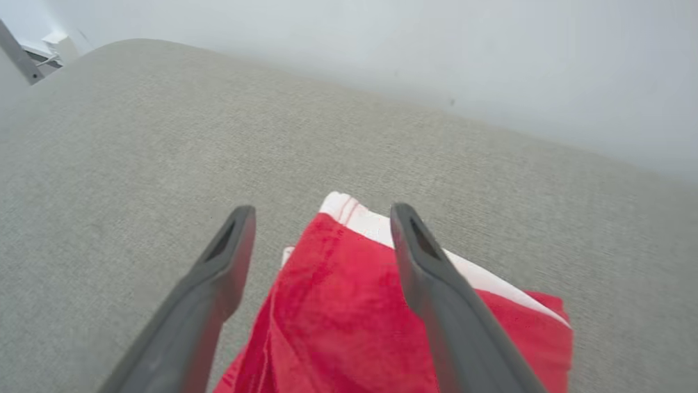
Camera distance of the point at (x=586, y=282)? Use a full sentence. The point at (x=586, y=282) appears at a camera distance of 21.5 cm.
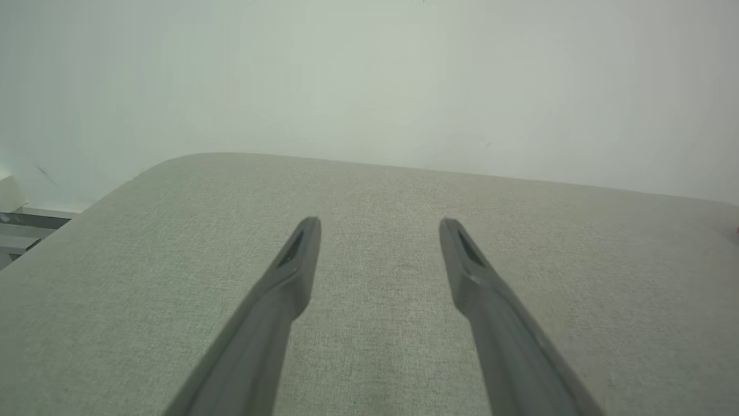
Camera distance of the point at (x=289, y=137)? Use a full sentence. The point at (x=289, y=137) appears at a camera distance of 63.5 cm.
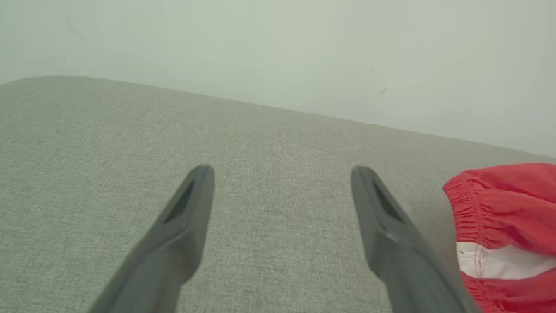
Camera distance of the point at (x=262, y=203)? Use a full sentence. The point at (x=262, y=203) appears at a camera distance of 28.2 cm.
